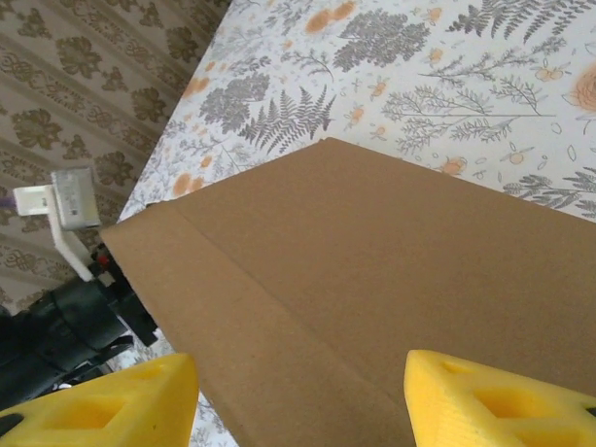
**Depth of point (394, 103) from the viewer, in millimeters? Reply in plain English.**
Point (394, 103) has a depth from the camera of 387 mm.

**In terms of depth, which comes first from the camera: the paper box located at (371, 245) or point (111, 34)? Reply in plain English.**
Of the paper box located at (371, 245) and point (111, 34), the camera is closer to the paper box located at (371, 245).

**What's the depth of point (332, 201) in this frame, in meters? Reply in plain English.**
Relative to the camera, point (332, 201) sits at a depth of 0.247 m.

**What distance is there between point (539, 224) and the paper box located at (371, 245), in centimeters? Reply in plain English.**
Point (539, 224) and the paper box located at (371, 245) sit about 9.6 cm from each other.

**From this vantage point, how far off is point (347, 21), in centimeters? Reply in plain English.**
The distance from the camera to point (347, 21) is 48.5 cm.

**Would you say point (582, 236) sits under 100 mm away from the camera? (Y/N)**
N

